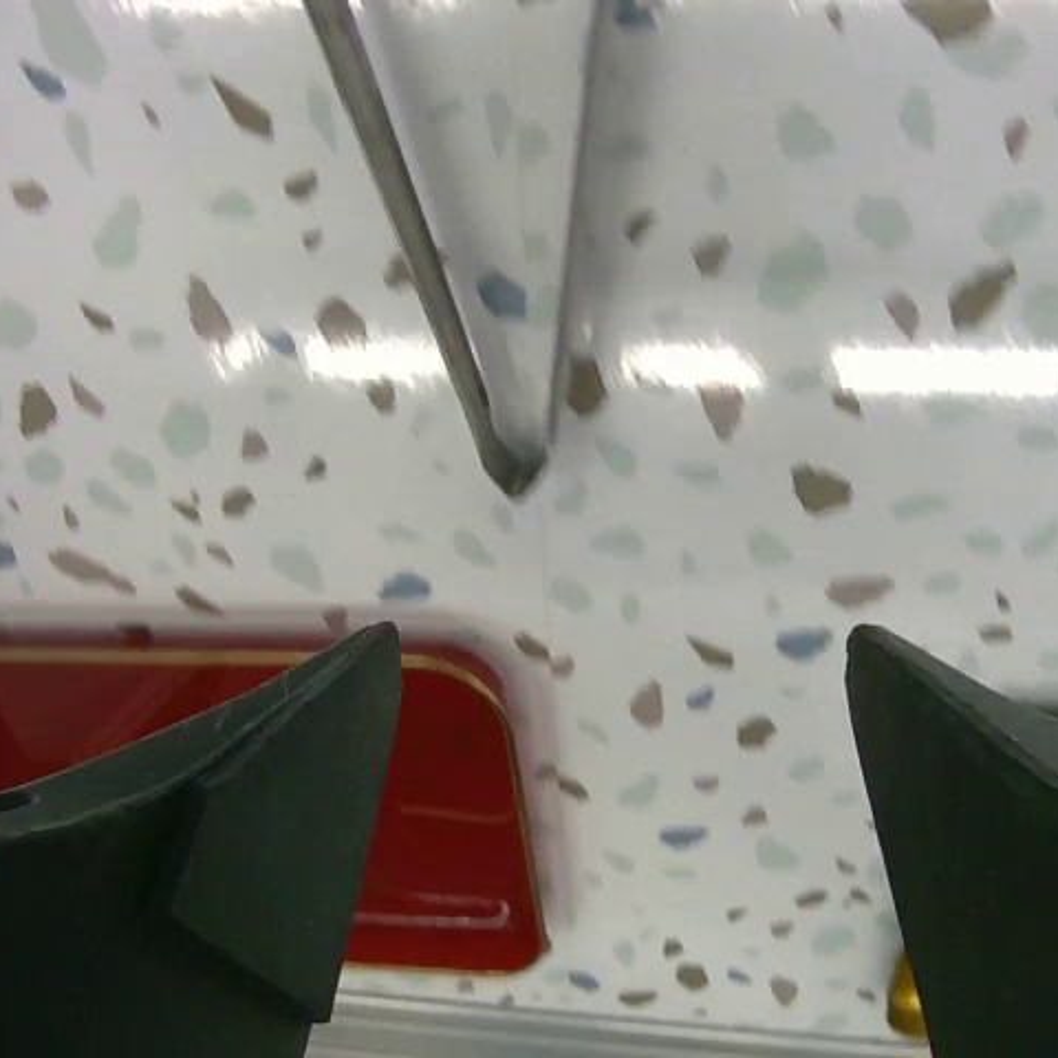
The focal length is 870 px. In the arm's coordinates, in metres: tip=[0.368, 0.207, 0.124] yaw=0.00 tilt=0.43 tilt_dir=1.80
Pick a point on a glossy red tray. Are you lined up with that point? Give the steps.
Glossy red tray: at (7, 715)
Spot straight below the gripper: (668, 425)
Error right in the image ≈ -0.260 m
Error up in the image ≈ -0.130 m
Image right, in the arm's axes = (cos(yaw), sin(yaw)) = (cos(0.00), sin(0.00)) = (1.000, 0.000)
Image up, in the arm's axes = (-sin(yaw), cos(yaw)) = (0.000, 1.000)
Move = error right × image right + error up × image up = -0.260 × (1.000, 0.000) + (-0.130) × (0.000, 1.000) = (-0.260, -0.130) m
Target = tip + move = (0.368, 0.207) + (-0.260, -0.130) = (0.108, 0.077) m
Distance to move = √((-0.260)² + (-0.130)²) = 0.291 m
Lined up (within 0.02 m)? 0.291 ≥ 0.02, so no
